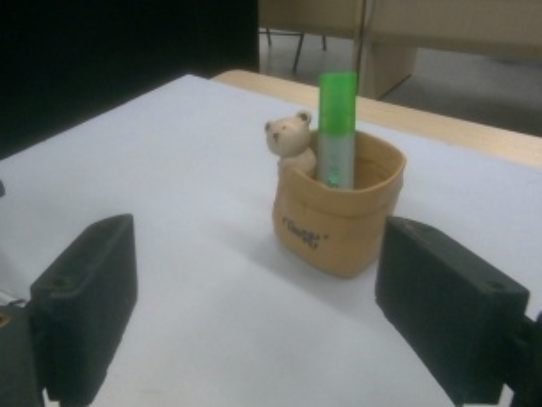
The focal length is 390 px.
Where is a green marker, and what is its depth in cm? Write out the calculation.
Location: (336, 125)
Opposite edges: (319, 129), (354, 130)
Size in pixels = √((354 − 319)² + (130 − 129)²) = 35 px
Actual size ≈ 2.3 cm
Distance from the camera = focal length × actual size ÷ size in pixels = 390 × 2.3 ÷ 35 = 25.6 cm
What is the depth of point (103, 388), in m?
0.228
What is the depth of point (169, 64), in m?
1.110
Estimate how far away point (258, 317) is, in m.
0.254
